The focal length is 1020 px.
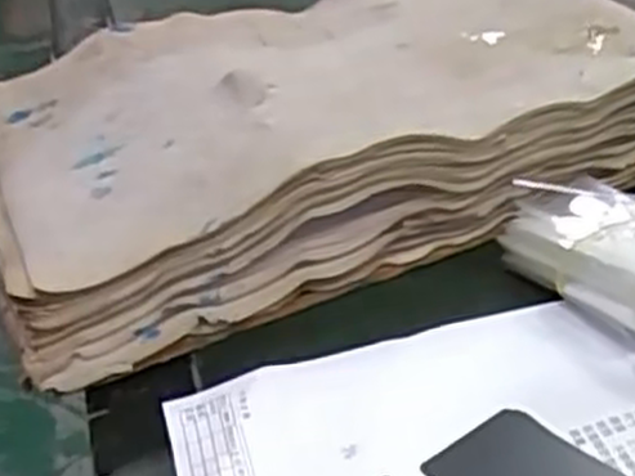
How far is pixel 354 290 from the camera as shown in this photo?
536 mm

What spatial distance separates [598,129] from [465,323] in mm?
141

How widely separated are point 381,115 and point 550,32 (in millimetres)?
141

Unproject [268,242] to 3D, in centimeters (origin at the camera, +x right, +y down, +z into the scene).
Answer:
(-2.3, 0.3, 50.1)

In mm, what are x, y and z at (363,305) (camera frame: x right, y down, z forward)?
(25, 36, 541)

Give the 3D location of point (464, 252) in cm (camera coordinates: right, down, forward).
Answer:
(8.0, 0.8, 55.1)

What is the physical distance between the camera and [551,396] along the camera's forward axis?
1.476 ft

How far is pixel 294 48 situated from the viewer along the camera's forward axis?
0.642 meters

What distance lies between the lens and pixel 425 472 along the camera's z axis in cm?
42.5

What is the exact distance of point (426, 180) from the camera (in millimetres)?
522

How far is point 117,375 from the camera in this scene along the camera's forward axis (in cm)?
50.0

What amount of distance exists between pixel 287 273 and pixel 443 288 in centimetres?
9.2

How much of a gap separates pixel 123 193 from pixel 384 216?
0.438ft

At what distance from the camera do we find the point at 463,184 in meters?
0.532

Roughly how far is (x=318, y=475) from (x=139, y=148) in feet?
0.707

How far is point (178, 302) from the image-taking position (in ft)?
1.631

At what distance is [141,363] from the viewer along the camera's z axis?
504mm
